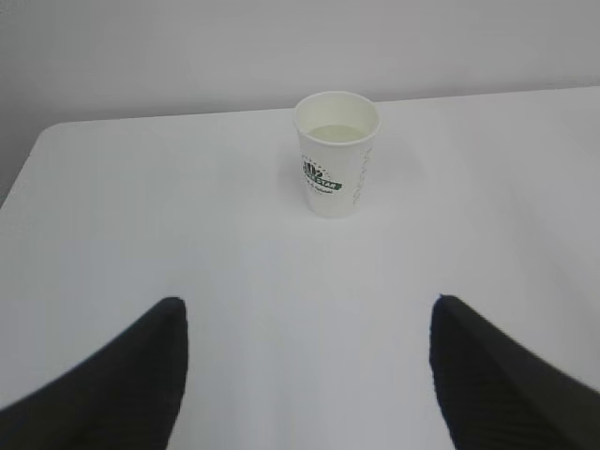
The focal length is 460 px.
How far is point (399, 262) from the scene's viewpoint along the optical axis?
18.05 inches

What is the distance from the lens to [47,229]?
1.647 ft

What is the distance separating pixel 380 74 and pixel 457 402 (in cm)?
62.0

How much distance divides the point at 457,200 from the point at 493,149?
10.8 centimetres

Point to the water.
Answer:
(337, 132)

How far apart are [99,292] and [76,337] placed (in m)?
0.047

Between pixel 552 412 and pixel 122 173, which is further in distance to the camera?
pixel 122 173

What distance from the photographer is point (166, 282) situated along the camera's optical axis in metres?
0.448

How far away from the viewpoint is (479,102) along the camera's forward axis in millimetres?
649

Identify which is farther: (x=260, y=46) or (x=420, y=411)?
(x=260, y=46)

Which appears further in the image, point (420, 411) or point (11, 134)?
point (11, 134)

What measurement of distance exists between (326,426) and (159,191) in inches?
12.68

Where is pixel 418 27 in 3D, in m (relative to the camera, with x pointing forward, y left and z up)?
(0.618, -0.158, 0.243)

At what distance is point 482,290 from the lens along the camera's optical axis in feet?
1.417

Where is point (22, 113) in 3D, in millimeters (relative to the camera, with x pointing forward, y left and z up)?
(665, 396, 137)

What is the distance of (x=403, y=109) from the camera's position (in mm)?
644

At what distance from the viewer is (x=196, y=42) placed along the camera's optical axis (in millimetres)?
607

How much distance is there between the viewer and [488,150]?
57.6 centimetres
